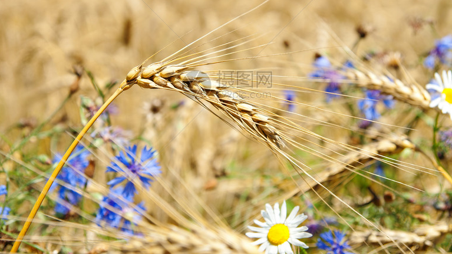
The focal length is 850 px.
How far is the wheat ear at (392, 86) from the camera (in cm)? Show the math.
Edges: (342, 73), (430, 99)
Real size ≈ 5.5 cm
Size in the image = √((430 - 342)² + (99 - 73)²) = 92 px
Depth = focal length · real size / size in the image = 850 · 5.5 / 92 = 50.8 cm
